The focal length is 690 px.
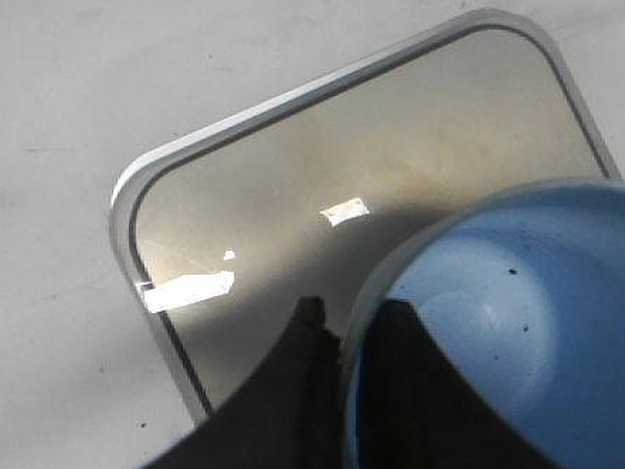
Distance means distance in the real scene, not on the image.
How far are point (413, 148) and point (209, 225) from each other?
62mm

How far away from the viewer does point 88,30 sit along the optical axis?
0.231 m

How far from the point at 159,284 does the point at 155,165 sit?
0.033 m

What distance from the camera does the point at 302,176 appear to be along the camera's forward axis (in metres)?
0.196

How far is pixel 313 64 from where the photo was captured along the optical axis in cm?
23.4

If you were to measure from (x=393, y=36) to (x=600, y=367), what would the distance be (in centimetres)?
12.8

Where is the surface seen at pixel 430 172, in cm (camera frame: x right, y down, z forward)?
(3.4, -1.8, 19.9)

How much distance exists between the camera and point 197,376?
0.195 m

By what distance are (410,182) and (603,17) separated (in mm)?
110

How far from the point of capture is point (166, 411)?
0.231m

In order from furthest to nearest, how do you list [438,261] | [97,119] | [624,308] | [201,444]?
[97,119] > [438,261] > [624,308] > [201,444]

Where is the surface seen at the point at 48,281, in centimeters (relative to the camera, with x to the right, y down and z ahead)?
(-8.3, 1.4, 23.0)

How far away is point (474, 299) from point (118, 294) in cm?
11.4

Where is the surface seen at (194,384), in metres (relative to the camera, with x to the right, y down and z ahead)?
(-0.032, 0.041, 0.195)

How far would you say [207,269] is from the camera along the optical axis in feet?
0.638

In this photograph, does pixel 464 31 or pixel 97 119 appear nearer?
pixel 464 31

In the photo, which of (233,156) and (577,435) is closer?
(577,435)

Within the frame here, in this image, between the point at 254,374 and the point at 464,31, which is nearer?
the point at 254,374

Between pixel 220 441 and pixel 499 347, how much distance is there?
5.11 inches

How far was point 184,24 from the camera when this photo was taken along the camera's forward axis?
23.2cm

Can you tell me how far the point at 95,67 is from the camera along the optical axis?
9.09 inches

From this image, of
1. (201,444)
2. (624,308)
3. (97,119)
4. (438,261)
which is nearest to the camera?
(201,444)

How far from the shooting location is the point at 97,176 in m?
0.231
